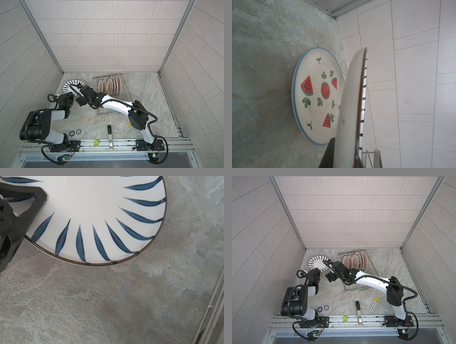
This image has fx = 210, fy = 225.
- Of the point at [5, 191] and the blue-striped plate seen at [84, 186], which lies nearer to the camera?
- The point at [5, 191].
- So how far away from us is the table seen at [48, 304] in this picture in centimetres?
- About 28.5 centimeters.
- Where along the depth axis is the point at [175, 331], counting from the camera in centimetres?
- About 31.2 centimeters.
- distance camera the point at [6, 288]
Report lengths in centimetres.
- About 27.9 centimeters.
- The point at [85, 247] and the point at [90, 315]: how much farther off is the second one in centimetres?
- About 4.8 centimeters.
